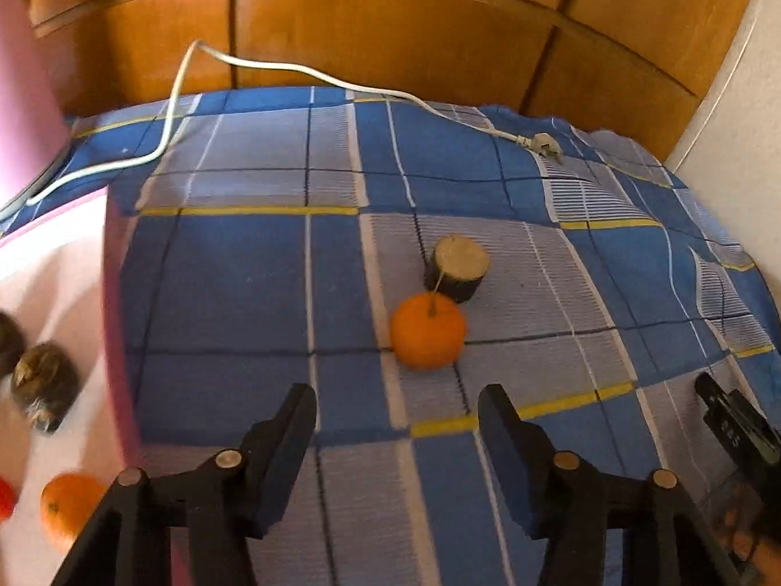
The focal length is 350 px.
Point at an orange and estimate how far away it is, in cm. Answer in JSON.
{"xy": [426, 325], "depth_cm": 16.3}
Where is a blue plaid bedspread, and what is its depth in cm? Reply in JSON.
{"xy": [291, 213], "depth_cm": 22.8}
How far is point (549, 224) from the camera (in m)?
0.28
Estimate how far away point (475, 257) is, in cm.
20.5
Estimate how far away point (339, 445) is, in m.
0.15
